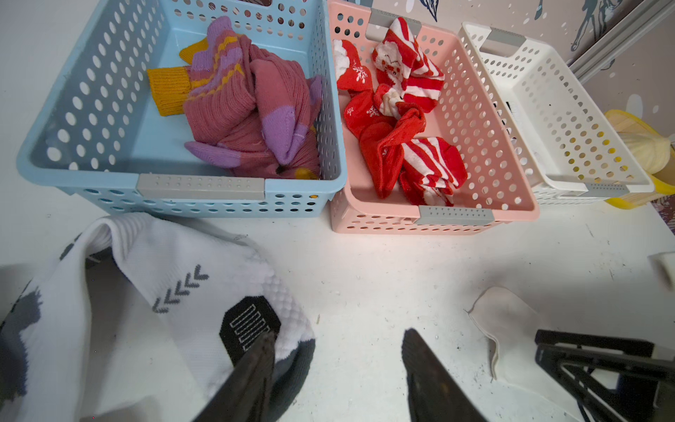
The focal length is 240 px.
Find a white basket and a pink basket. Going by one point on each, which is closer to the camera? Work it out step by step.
White basket: pixel (582, 169), depth ≈ 39.1 cm
Pink basket: pixel (495, 198), depth ≈ 28.4 cm
Comparison: 28.4 < 39.1
Closer to the camera: pink basket
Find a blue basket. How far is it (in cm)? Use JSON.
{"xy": [102, 148], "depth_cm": 20.4}
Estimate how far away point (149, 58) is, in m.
0.275
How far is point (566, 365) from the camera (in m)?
0.178
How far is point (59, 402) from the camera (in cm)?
15.0
